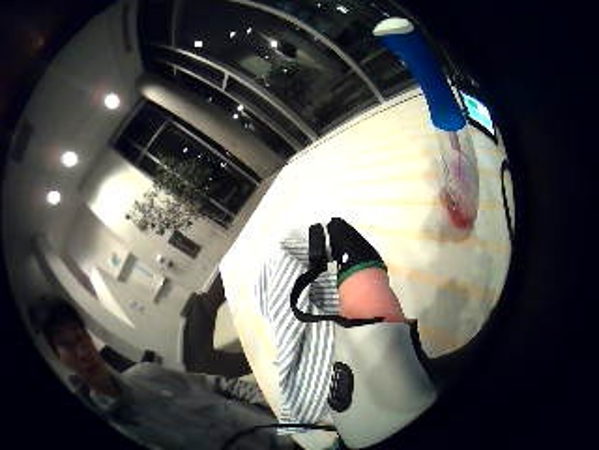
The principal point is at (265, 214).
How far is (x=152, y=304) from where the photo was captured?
7.956 ft

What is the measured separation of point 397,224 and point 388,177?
0.134 metres

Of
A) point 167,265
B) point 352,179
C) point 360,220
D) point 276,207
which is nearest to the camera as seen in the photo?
point 360,220

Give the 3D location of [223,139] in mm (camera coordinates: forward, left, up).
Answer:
(2256, 719, 1294)

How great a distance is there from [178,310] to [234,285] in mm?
3501

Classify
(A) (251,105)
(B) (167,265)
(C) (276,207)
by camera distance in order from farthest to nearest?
1. (B) (167,265)
2. (A) (251,105)
3. (C) (276,207)

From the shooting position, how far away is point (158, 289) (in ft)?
8.195

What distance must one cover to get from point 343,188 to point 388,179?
0.138m

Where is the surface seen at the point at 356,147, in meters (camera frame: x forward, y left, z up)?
(0.461, -0.344, 0.258)

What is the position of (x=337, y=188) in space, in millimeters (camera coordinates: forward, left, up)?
(409, -218, 81)

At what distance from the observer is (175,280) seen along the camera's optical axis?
8.715 feet

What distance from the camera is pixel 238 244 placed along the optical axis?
2.855 feet

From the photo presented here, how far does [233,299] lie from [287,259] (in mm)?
364

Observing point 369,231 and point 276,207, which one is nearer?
point 369,231

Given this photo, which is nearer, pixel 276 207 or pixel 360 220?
pixel 360 220

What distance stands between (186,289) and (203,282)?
44.2 cm

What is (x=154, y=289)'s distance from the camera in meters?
2.516

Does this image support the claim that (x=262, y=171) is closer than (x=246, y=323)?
No

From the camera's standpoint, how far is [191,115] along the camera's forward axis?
1.948 metres

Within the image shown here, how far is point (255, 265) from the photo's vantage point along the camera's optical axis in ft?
1.729

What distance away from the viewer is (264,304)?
266 millimetres

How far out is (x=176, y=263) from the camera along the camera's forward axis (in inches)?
104.84

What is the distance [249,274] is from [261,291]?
0.239 meters
